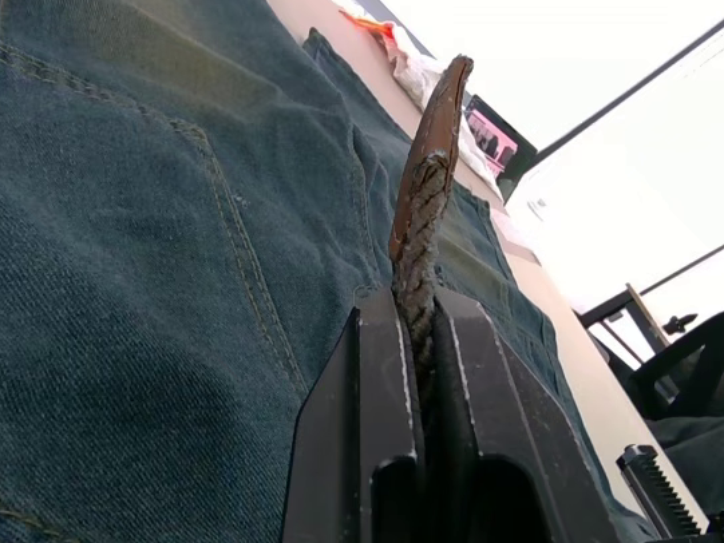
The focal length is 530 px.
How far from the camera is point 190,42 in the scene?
268mm

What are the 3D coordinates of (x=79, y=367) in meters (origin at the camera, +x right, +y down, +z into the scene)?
(-0.064, 0.022, 0.119)

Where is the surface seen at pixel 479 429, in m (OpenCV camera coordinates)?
(0.013, 0.018, 0.060)

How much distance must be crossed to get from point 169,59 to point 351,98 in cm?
21.4

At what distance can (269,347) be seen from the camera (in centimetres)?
17.8

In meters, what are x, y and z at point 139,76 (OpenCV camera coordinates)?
(-0.092, -0.080, 0.216)

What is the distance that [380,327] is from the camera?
0.073m

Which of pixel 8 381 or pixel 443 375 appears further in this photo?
pixel 8 381

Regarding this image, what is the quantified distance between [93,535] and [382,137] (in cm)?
37.8

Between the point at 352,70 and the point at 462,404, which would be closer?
the point at 462,404

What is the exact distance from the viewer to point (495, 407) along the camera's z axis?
6.3 centimetres

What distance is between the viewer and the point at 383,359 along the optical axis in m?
0.068

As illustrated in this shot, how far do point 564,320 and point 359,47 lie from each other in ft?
1.261

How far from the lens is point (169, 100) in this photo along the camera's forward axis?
0.731ft

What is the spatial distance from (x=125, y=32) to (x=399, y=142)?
0.273 metres

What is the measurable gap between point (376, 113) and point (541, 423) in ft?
1.438

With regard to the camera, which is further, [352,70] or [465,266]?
[352,70]

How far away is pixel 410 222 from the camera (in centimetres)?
8.5

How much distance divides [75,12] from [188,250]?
0.117 meters

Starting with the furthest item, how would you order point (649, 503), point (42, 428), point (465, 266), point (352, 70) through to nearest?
point (352, 70)
point (465, 266)
point (649, 503)
point (42, 428)

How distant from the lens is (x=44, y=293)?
0.404 ft

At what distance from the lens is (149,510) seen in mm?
113

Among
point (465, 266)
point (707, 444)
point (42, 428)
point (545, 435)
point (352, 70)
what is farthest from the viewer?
point (707, 444)
